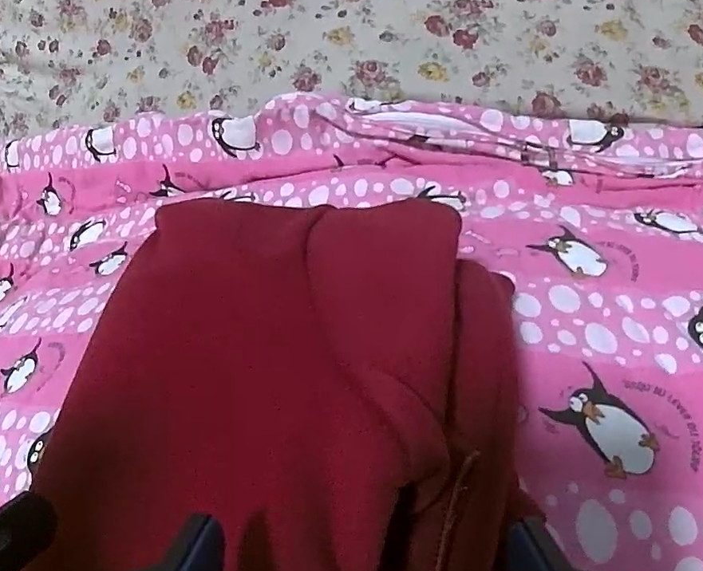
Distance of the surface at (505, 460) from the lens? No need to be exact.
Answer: 14 cm
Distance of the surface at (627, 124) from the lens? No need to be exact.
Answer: 35 cm
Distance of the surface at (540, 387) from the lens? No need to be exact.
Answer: 21 cm
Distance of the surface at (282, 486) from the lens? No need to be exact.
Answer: 14 cm
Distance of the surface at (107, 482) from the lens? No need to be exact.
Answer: 15 cm
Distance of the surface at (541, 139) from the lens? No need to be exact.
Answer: 37 cm
